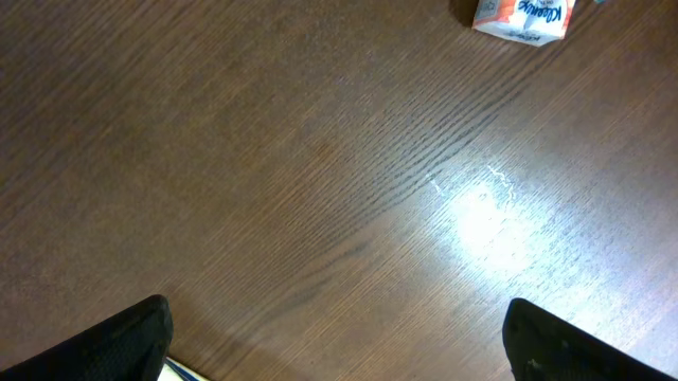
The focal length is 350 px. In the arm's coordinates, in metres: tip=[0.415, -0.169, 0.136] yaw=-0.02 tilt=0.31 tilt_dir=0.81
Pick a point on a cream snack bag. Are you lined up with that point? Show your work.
Cream snack bag: at (528, 21)
Going straight down, the gripper lands at: (291, 200)
Error right in the image ≈ 0.140 m
Error up in the image ≈ 0.111 m
Image right, in the arm's axes = (cos(yaw), sin(yaw)) = (cos(-0.02), sin(-0.02)) = (1.000, -0.020)
Image up, in the arm's axes = (-sin(yaw), cos(yaw)) = (0.020, 1.000)
Move = error right × image right + error up × image up = 0.140 × (1.000, -0.020) + 0.111 × (0.020, 1.000) = (0.142, 0.108) m
Target = tip + move = (0.415, -0.169) + (0.142, 0.108) = (0.557, -0.061) m
Distance to move = √(0.142² + 0.108²) = 0.178 m
Lined up (within 0.02 m)? 0.178 ≥ 0.02, so no
